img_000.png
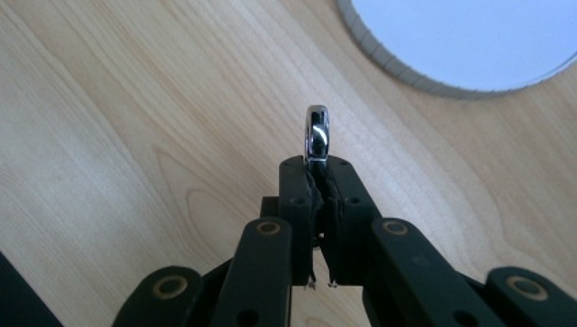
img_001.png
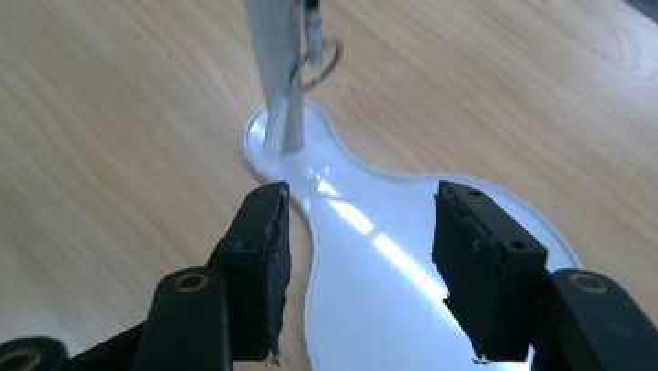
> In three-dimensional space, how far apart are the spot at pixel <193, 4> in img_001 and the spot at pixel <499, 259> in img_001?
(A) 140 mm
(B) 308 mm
(B)
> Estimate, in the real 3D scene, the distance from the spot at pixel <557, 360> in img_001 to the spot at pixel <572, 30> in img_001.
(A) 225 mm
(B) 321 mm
(B)
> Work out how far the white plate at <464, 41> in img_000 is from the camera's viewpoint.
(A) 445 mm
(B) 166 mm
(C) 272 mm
(B)
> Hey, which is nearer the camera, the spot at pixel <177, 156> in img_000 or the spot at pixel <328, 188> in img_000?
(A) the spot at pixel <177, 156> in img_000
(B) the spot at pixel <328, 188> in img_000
(B)
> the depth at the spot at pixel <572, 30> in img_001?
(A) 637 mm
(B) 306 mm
(B)
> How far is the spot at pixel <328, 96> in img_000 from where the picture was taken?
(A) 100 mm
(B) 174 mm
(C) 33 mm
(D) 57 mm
(B)
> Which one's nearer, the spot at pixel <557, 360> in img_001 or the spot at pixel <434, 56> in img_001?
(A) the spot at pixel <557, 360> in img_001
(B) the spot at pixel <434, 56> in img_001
(A)
